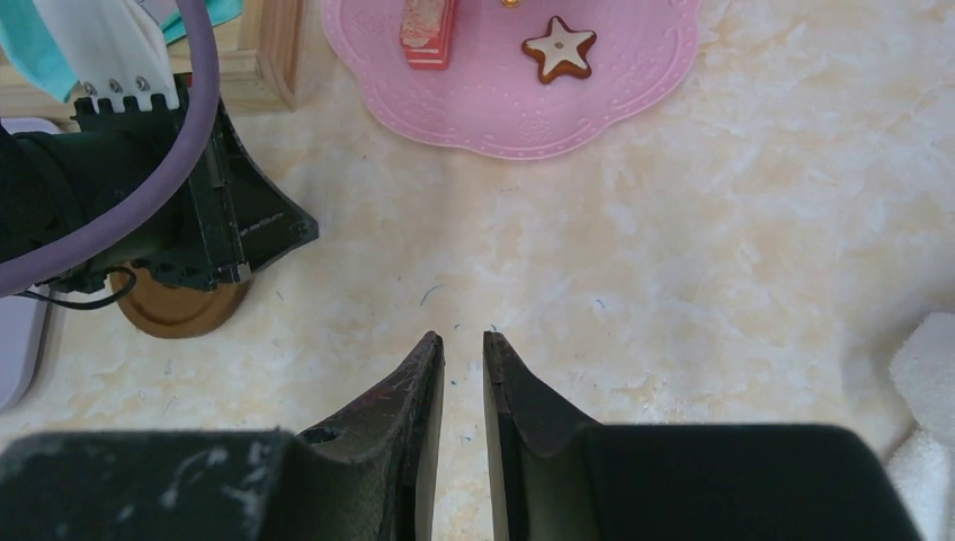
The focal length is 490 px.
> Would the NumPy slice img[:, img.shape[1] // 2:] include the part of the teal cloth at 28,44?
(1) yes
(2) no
(2) no
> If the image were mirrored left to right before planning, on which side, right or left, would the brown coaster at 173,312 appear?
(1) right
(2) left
(1) right
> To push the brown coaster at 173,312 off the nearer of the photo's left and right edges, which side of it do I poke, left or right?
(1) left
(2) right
(2) right
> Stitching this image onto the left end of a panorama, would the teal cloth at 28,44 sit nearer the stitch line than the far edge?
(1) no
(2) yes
(1) no
